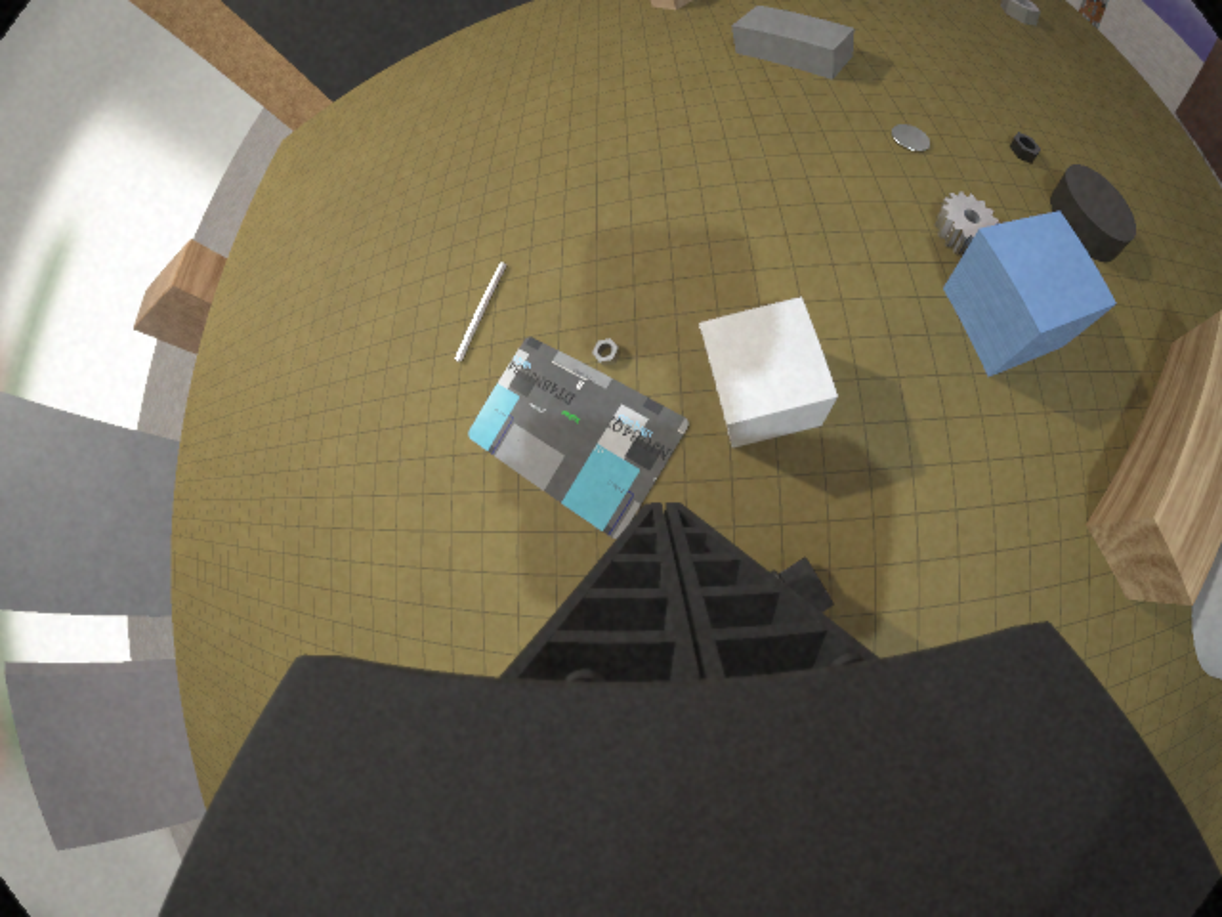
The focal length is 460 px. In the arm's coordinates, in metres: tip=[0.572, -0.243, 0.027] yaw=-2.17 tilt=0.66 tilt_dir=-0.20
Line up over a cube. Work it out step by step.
Cube: pixel (768, 371)
Spot straight below the gripper: (685, 519)
Offset right in the picture ≈ 0.032 m
Offset up in the picture ≈ 0.042 m
Picture right, in the arm's axes = (cos(yaw), sin(yaw)) = (cos(-2.17), sin(-2.17)) = (-0.564, -0.826)
Picture up, in the arm's axes = (-sin(yaw), cos(yaw)) = (0.826, -0.564)
Move = offset right × picture right + offset up × picture up = 0.032 × (-0.564, -0.826) + 0.042 × (0.826, -0.564) = (0.017, -0.050) m
Goal = tip + move = (0.572, -0.243) + (0.017, -0.050) = (0.589, -0.293) m
Length of the move = √(0.017² + (-0.050)²) = 0.053 m
Lined up to begin with (within 0.02 m)? 0.053 ≥ 0.02, so no
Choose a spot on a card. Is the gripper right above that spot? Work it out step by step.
Card: pixel (577, 434)
Spot straight below the gripper: (685, 519)
Offset right in the picture ≈ -0.044 m
Offset up in the picture ≈ 0.036 m
Picture right, in the arm's axes = (cos(yaw), sin(yaw)) = (cos(-2.17), sin(-2.17)) = (-0.564, -0.826)
Picture up, in the arm's axes = (-sin(yaw), cos(yaw)) = (0.826, -0.564)
Move = offset right × picture right + offset up × picture up = -0.044 × (-0.564, -0.826) + 0.036 × (0.826, -0.564) = (0.055, 0.016) m
Goal = tip + move = (0.572, -0.243) + (0.055, 0.016) = (0.627, -0.227) m
Length of the move = √(0.055² + 0.016²) = 0.057 m
Lined up (within 0.02 m)? 0.057 ≥ 0.02, so no
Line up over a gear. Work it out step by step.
Gear: pixel (957, 224)
Spot straight below the gripper: (685, 519)
Offset right in the picture ≈ 0.130 m
Offset up in the picture ≈ 0.115 m
Picture right, in the arm's axes = (cos(yaw), sin(yaw)) = (cos(-2.17), sin(-2.17)) = (-0.564, -0.826)
Picture up, in the arm's axes = (-sin(yaw), cos(yaw)) = (0.826, -0.564)
Move = offset right × picture right + offset up × picture up = 0.130 × (-0.564, -0.826) + 0.115 × (0.826, -0.564) = (0.022, -0.172) m
Goal = tip + move = (0.572, -0.243) + (0.022, -0.172) = (0.594, -0.415) m
Length of the move = √(0.022² + (-0.172)²) = 0.173 m
Lined up to begin with (within 0.02 m)? 0.173 ≥ 0.02, so no
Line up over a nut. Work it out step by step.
Nut: pixel (604, 346)
Spot straight below the gripper: (685, 519)
Offset right in the picture ≈ -0.031 m
Offset up in the picture ≈ 0.072 m
Picture right, in the arm's axes = (cos(yaw), sin(yaw)) = (cos(-2.17), sin(-2.17)) = (-0.564, -0.826)
Picture up, in the arm's axes = (-sin(yaw), cos(yaw)) = (0.826, -0.564)
Move = offset right × picture right + offset up × picture up = -0.031 × (-0.564, -0.826) + 0.072 × (0.826, -0.564) = (0.077, -0.015) m
Goal = tip + move = (0.572, -0.243) + (0.077, -0.015) = (0.649, -0.258) m
Length of the move = √(0.077² + (-0.015)²) = 0.078 m
Lined up to begin with (within 0.02 m)? 0.078 ≥ 0.02, so no
